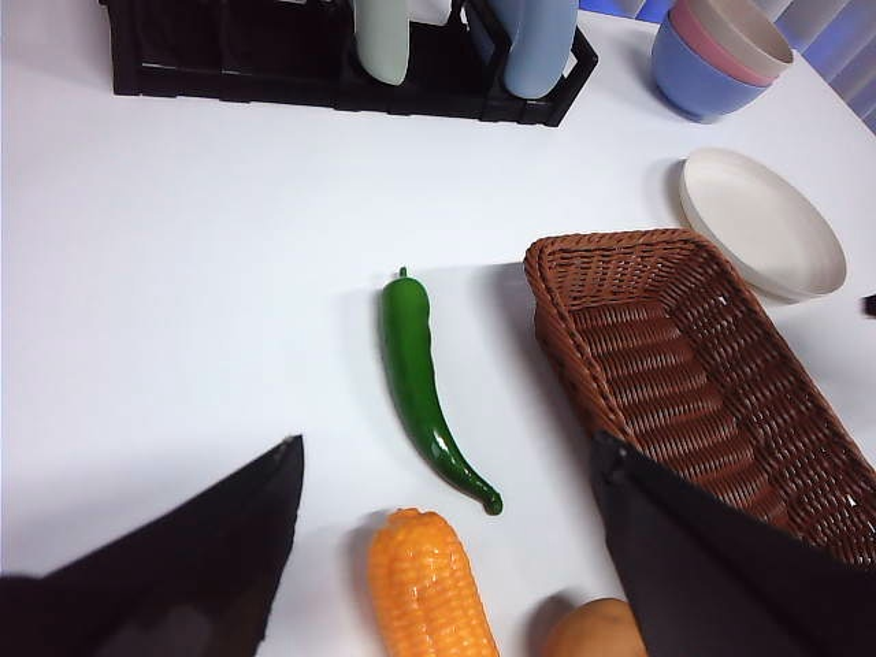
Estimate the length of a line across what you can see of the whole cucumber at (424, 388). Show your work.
True size ≈ 14.0 cm
Edges: (387, 285), (461, 491)
Size in the image = √((461 − 387)² + (491 − 285)²) = 219 px
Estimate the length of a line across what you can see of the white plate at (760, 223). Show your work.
True size ≈ 19.9 cm
Edges: (689, 156), (832, 292)
Size in the image = √((832 − 689)² + (292 − 156)²) = 197 px
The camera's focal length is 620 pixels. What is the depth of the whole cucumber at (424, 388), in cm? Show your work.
Depth = focal length × true size / size in the image = 620 × 14.0 / 219 = 39.6 cm
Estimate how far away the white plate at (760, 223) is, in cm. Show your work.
Depth = focal length × true size / size in the image = 620 × 19.9 / 197 = 62.6 cm
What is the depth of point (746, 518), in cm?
9.3
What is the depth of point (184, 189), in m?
0.42
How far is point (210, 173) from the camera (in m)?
0.44
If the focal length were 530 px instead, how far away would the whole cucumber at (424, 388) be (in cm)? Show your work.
Depth = focal length × true size / size in the image = 530 × 14.0 / 219 = 33.9 cm
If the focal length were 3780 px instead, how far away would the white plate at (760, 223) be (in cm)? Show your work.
Depth = focal length × true size / size in the image = 3780 × 19.9 / 197 = 381.8 cm
